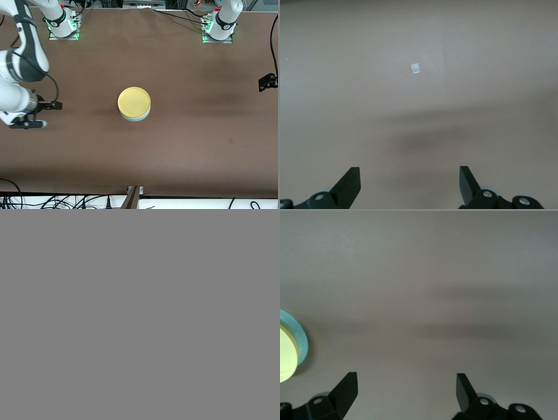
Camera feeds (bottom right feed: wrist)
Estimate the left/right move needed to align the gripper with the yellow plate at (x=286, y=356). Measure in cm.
29.7 cm left
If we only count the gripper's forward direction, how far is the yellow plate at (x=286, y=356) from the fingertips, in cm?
22.0 cm
